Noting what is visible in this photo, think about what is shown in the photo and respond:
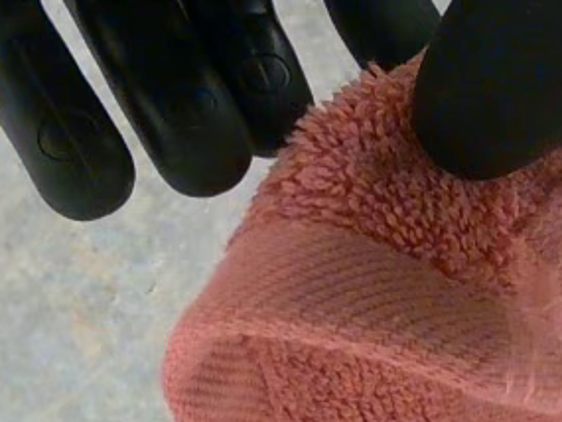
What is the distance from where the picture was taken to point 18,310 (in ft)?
1.98

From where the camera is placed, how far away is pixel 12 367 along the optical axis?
607 mm

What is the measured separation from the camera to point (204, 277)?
63.1 cm

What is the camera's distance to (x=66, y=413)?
61.8 cm

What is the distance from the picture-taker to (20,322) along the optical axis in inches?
23.82

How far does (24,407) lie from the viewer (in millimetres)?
611

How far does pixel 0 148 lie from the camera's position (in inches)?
23.30

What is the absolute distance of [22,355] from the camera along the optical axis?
23.91 inches
